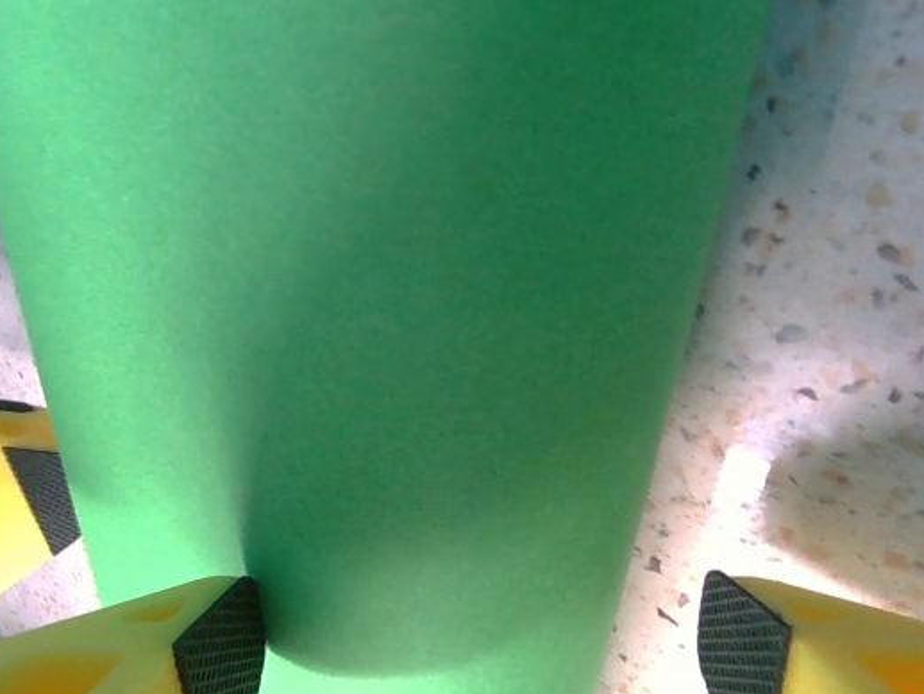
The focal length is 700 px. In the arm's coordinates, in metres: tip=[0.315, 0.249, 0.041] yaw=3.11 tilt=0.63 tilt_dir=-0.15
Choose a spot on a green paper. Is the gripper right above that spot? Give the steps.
Green paper: at (358, 190)
Spot straight below the gripper: (481, 610)
Offset right in the picture ≈ -0.006 m
Offset up in the picture ≈ 0.056 m
Picture right, in the arm's axes = (cos(yaw), sin(yaw)) = (cos(3.11), sin(3.11)) = (-1.000, 0.032)
Picture up, in the arm's axes = (-sin(yaw), cos(yaw)) = (-0.032, -1.000)
Move = offset right × picture right + offset up × picture up = -0.006 × (-1.000, 0.032) + 0.056 × (-0.032, -1.000) = (0.004, -0.056) m
Goal = tip + move = (0.315, 0.249) + (0.004, -0.056) = (0.319, 0.193) m
Length of the move = √(0.004² + (-0.056)²) = 0.056 m
Lined up (within 0.02 m)? 0.056 ≥ 0.02, so no
